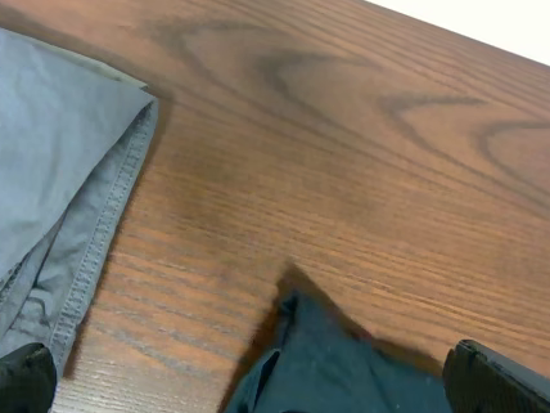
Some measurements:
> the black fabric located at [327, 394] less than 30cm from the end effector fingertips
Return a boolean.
true
